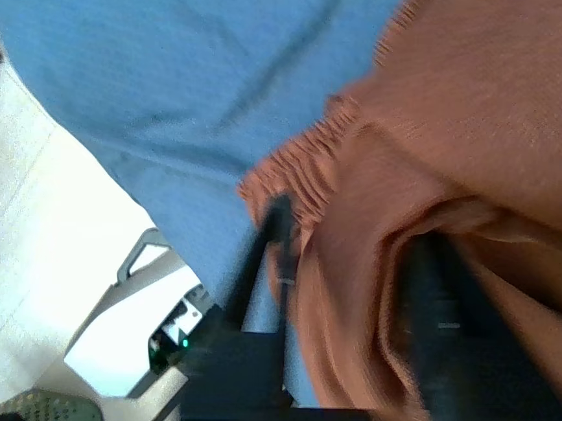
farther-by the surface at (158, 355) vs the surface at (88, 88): 50 cm.
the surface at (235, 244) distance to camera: 27 cm.
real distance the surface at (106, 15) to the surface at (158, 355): 67 cm.
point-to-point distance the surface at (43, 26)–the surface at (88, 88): 6 cm.
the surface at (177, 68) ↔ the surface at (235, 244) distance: 11 cm.
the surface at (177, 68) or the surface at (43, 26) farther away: The surface at (43, 26).
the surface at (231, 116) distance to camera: 24 cm.
